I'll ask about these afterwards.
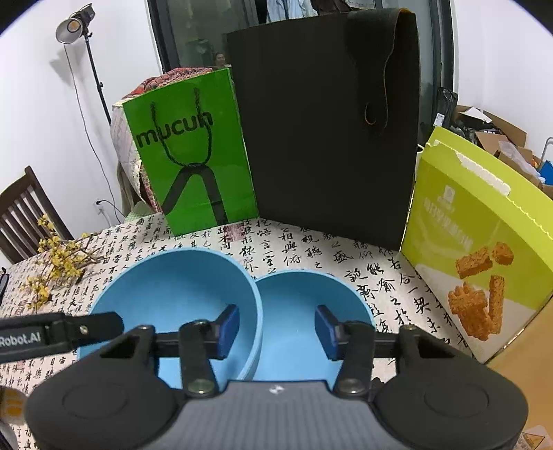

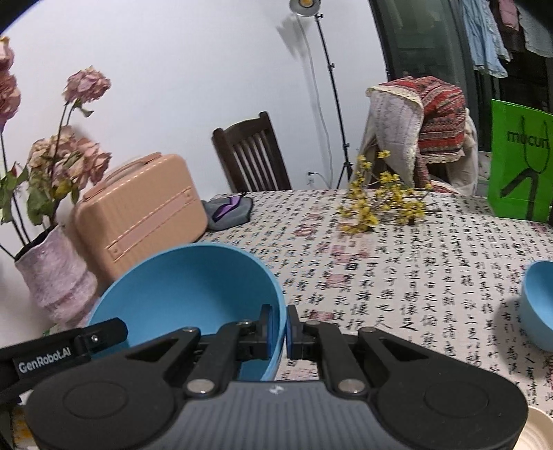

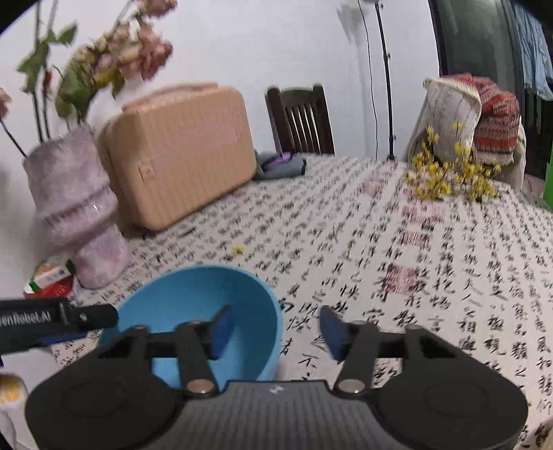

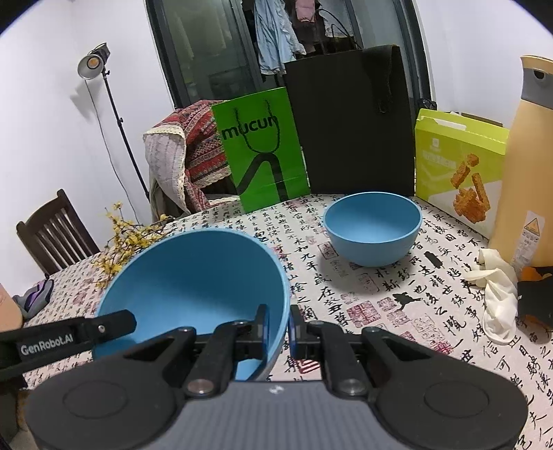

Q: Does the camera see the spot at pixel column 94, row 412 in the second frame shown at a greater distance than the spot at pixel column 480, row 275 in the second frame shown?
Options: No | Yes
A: No
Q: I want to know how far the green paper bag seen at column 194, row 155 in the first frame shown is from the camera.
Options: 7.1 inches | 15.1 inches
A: 15.1 inches
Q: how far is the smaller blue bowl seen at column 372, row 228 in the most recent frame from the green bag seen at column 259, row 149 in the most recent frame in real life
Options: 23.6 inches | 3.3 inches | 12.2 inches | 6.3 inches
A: 12.2 inches
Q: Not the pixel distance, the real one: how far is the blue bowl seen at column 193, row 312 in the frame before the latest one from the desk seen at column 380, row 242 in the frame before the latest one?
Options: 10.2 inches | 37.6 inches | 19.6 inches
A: 10.2 inches
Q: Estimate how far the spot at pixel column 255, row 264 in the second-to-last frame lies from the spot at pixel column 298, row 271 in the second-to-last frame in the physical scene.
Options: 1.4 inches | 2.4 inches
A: 2.4 inches
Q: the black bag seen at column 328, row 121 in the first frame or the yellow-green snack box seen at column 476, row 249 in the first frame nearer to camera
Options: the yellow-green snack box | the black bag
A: the yellow-green snack box
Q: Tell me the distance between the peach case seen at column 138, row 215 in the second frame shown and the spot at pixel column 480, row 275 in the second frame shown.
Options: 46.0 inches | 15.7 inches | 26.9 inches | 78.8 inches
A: 26.9 inches
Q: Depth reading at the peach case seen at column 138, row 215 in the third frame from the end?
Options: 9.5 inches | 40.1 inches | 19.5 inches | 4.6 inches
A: 19.5 inches
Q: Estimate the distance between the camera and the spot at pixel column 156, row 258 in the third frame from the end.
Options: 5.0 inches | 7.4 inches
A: 7.4 inches
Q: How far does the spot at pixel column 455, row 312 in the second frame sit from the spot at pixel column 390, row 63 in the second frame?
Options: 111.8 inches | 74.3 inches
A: 74.3 inches
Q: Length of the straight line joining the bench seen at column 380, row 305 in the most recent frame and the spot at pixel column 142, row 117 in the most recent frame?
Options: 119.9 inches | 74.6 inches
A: 74.6 inches
